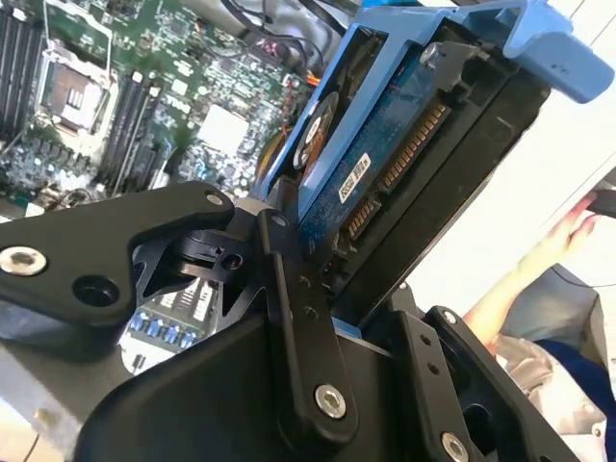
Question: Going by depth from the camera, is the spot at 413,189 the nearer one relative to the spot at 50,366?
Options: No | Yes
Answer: No

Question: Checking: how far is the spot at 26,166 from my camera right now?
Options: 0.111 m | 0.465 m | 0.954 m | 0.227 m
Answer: 0.465 m

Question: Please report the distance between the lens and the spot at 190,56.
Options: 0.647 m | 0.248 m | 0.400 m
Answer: 0.400 m

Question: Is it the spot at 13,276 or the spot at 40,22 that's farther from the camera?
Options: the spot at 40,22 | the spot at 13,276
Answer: the spot at 40,22

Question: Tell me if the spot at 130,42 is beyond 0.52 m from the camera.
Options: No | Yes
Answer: No

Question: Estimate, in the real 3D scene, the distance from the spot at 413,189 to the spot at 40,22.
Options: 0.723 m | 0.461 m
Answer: 0.461 m

